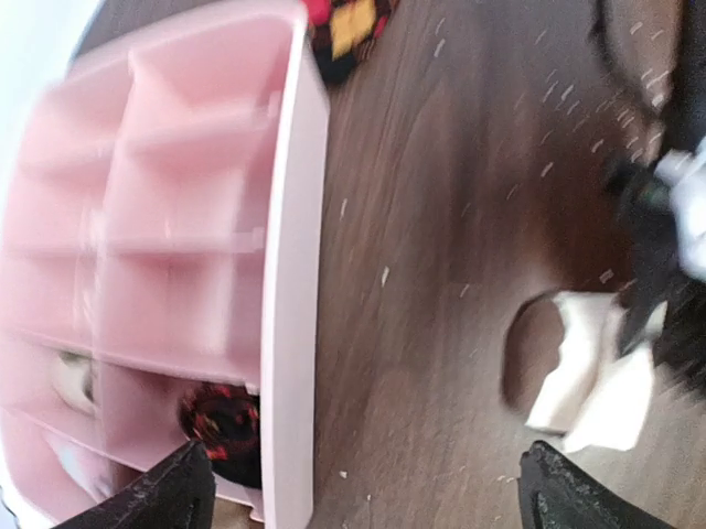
Q: distance between the surface at column 630, row 414 and the surface at column 138, row 196 (centimetres)?
32.1
In this picture, how far from the camera is the surface at column 598, row 375 (centimetres)?
17.7
From the camera, how far is the surface at column 630, row 414 (centimetres)?
17.1
Distance of the surface at column 138, row 196 from the lens (centimetres)?
19.2
What's the z-distance of the surface at column 407, row 49 from the camera (centimetres)?
21.4
Depth of the surface at column 108, row 259 from the viewer (centimetres)?
17.2
